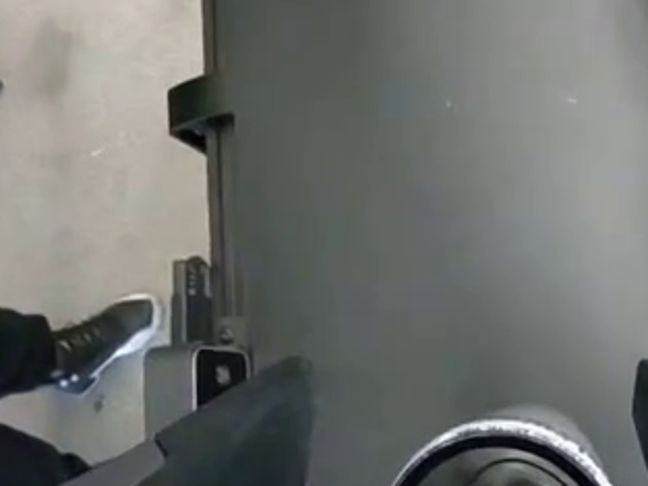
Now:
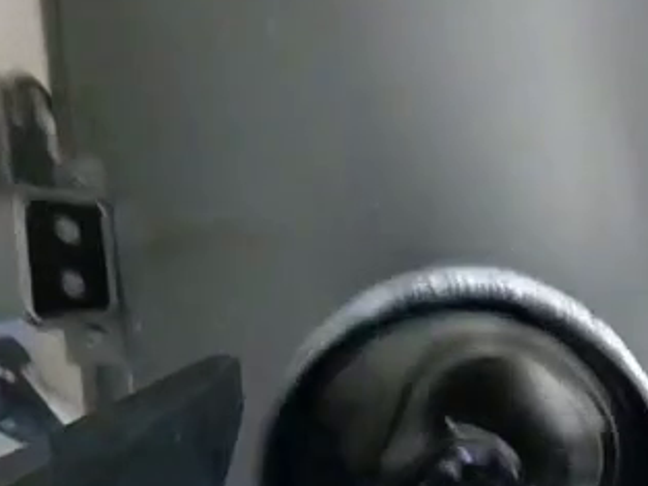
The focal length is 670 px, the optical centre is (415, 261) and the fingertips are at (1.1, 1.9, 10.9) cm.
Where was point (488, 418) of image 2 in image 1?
out of view
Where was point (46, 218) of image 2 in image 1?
[209, 367]
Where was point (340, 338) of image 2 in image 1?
[424, 458]
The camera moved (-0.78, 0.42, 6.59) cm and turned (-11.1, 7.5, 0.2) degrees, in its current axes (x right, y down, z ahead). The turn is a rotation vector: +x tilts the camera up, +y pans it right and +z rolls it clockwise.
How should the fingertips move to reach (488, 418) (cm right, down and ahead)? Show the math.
Match in image 1: out of view, so can't triangulate
Depth: about 8.7 cm
Right of the camera = (x - centre x) * depth / focal length = (488 - 415) * 8.7 / 670 = 0.9 cm
Down from the camera = (y - centre y) * depth / focal length = (418 - 261) * 8.7 / 670 = 2.0 cm
From the fingertips = (right, down, depth) - fingertips = (0.9, 2.0, 8.7) - (1.1, 1.9, 10.9) = (-0.2, 0.1, -2.2) cm
Is that point where the fingertips would close? yes
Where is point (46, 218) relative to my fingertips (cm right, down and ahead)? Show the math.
Match in image 1: (209, 367)
Lens distortion: small
Corrected for the turn = (209, 367) rotated by (11.1, -7.5, -0.2) degrees = (112, 239)
Disparity in x = 112 - 46 = 66 px
Pixels from centre = 112 - 415 = -303 px
Depth = (focal length * move right - pixels from centre * move ahead) / disparity = (670 * (-0.78) - (-303) * 6.59) / 66 = (-522.6 - (-1996.77)) / 66 = 1474.17 / 66 = 22.3 cm
Right of the camera: about -12.4 cm
Down from the camera: about -1.5 cm
From the fingertips = (right, down, depth) - fingertips = (-12.4, -1.5, 22.3) - (1.1, 1.9, 10.9) = (-13.5, -3.4, 11.4) cm
Is that point where the fingertips would close? no
